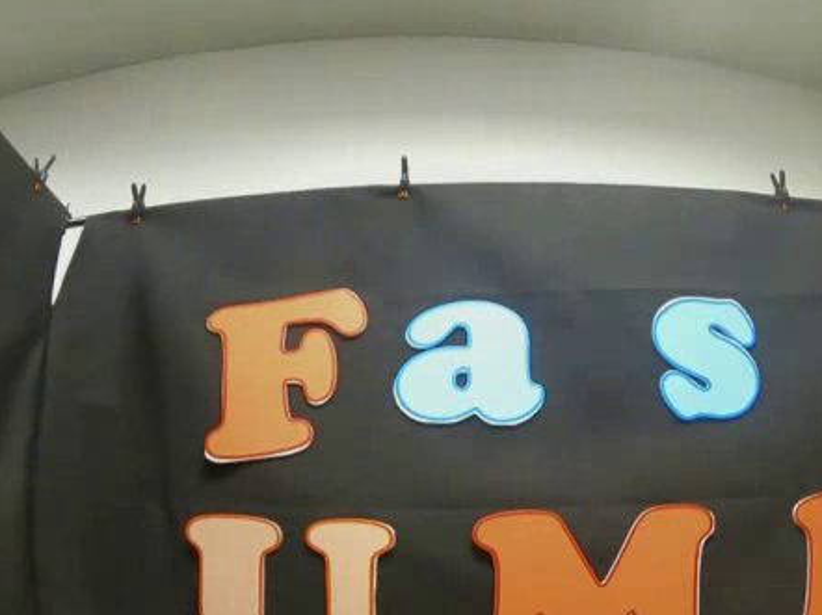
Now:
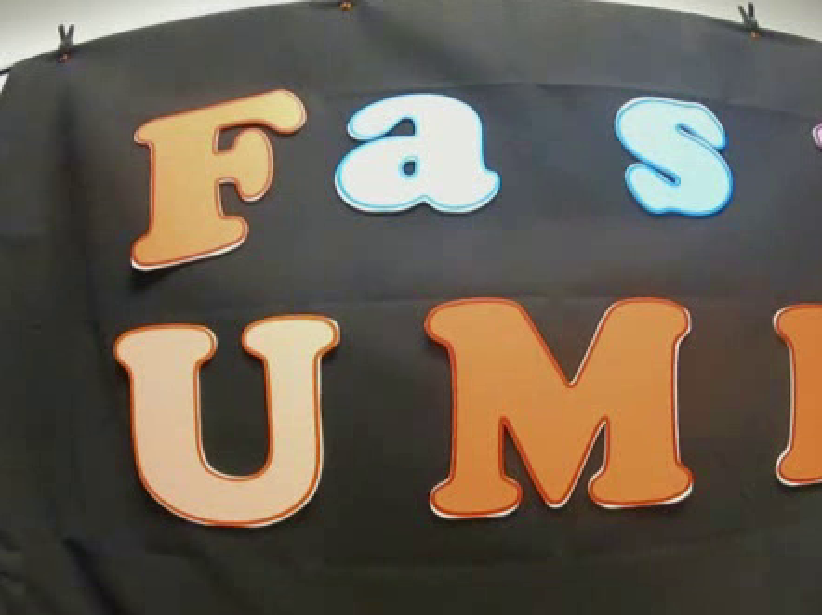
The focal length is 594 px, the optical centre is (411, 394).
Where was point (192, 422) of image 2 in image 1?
[256, 602]
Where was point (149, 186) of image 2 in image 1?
[221, 378]
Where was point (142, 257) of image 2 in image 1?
[215, 449]
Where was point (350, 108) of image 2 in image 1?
[408, 313]
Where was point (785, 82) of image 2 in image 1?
[813, 261]
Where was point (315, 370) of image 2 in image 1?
[371, 568]
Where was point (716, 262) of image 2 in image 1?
[742, 462]
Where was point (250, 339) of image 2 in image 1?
[313, 536]
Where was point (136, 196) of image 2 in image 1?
[209, 384]
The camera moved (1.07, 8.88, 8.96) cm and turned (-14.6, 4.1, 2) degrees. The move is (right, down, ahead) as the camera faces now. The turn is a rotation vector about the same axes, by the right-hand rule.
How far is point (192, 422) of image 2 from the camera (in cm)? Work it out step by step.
Same point in image 1: (256, 602)
Lens distortion: too large to triangulate
Depth ~ 66.1 cm
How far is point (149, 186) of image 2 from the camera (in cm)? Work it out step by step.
Same point in image 1: (221, 378)
Lens distortion: too large to triangulate
Depth ~ 69.3 cm
